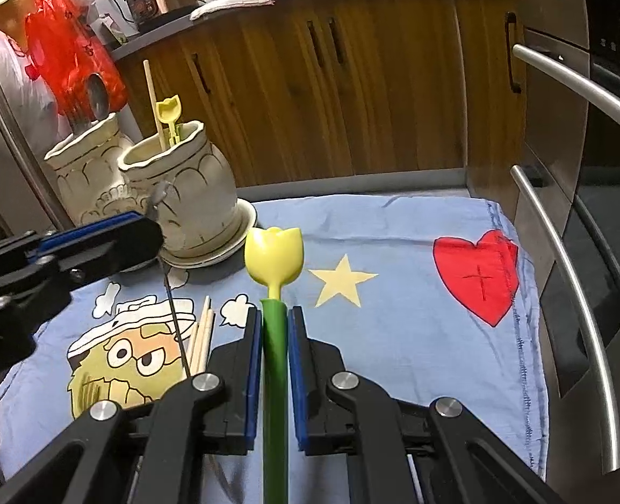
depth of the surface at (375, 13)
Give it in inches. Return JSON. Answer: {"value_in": 29.8}
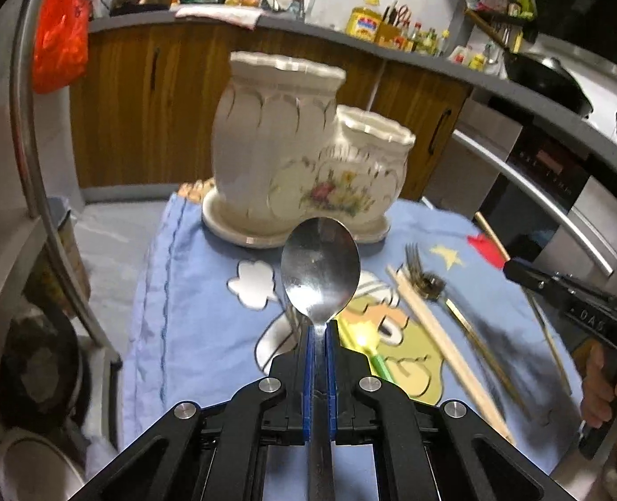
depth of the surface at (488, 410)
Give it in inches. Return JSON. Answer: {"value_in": 6.0}
